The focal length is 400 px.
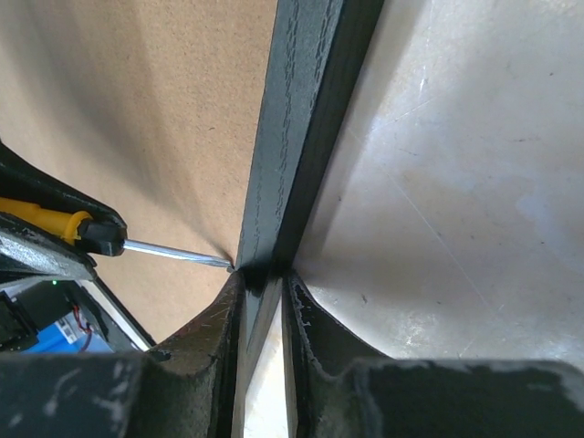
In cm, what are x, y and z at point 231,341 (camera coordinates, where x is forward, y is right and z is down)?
(8.1, -1.3, 2.5)

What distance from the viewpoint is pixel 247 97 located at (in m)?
0.106

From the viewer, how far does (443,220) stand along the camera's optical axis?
94 millimetres

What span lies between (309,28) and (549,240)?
0.064m

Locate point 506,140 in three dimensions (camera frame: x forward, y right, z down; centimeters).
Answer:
(7.6, 4.1, -1.5)

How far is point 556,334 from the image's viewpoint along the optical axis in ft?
0.291

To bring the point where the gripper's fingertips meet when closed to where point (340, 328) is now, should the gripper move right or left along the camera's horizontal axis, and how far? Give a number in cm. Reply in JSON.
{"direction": "right", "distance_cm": 2.0}

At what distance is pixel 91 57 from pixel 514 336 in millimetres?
175

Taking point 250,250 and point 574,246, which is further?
point 250,250

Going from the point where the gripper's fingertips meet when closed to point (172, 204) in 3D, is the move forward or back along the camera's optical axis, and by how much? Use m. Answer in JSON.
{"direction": "forward", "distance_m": 0.023}

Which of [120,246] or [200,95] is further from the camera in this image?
[120,246]

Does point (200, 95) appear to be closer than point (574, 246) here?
No

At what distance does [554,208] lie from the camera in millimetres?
76

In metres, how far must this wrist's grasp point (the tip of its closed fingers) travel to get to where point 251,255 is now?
0.015

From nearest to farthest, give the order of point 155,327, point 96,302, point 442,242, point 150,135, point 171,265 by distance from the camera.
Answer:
point 442,242 < point 150,135 < point 171,265 < point 155,327 < point 96,302

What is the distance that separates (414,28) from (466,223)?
4.3 cm

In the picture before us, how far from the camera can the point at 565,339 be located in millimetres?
88

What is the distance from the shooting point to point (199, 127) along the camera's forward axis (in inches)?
5.03

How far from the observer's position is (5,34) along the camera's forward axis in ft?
0.727

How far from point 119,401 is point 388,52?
0.079 meters

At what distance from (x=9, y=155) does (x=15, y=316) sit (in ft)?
1.524

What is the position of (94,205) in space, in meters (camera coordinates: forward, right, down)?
(0.162, -0.083, -0.006)

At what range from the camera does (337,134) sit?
0.332 ft

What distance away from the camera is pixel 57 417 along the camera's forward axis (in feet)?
0.097

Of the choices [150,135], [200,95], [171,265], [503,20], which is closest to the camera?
[503,20]

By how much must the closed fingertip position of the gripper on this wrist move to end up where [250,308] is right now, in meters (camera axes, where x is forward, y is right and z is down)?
(0.005, -0.007, 0.014)

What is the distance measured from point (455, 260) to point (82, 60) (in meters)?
0.166
